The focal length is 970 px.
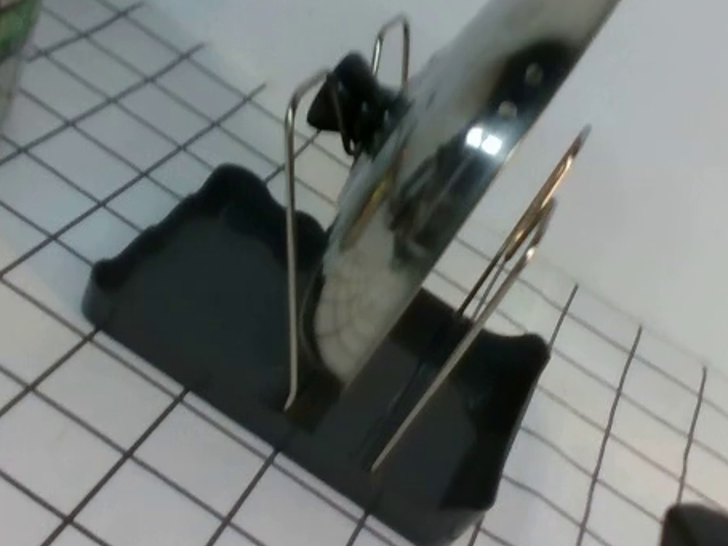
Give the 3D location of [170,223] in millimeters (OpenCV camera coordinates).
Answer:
(-100, -26, 501)

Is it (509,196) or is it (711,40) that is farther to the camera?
(509,196)

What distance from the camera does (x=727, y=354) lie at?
2.146 ft

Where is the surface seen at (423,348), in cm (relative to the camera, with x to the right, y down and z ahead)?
(3.3, 4.2, 53.3)

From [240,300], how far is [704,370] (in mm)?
333

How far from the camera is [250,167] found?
23.15 inches

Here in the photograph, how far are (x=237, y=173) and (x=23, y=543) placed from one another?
24.8cm

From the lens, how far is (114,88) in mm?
580

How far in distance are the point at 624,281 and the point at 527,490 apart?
0.210 meters

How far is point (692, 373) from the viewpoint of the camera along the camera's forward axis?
2.115 ft

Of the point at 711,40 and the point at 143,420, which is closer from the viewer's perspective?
the point at 143,420

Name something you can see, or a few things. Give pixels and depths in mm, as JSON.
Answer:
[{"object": "rack", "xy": [196, 295], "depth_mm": 487}, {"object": "lid", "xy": [453, 189], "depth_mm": 318}]

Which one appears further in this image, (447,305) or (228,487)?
(447,305)

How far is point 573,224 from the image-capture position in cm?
64.3

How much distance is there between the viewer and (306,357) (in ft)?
1.301

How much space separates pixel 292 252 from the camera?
1.255 ft

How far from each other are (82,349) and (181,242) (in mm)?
99

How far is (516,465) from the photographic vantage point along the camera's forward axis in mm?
505
